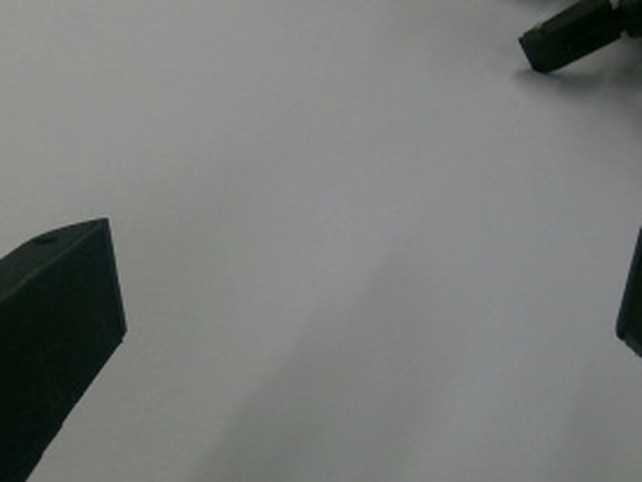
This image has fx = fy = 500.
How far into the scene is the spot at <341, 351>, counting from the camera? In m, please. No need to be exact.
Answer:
0.16 m.
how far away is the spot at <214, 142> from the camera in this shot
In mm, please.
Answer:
213 mm.
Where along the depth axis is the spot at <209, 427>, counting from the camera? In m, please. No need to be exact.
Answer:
0.15 m.
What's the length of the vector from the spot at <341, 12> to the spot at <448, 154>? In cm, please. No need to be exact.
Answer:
11 cm.
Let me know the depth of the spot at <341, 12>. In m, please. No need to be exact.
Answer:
0.27 m.
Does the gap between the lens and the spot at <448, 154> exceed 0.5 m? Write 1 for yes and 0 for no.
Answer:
0
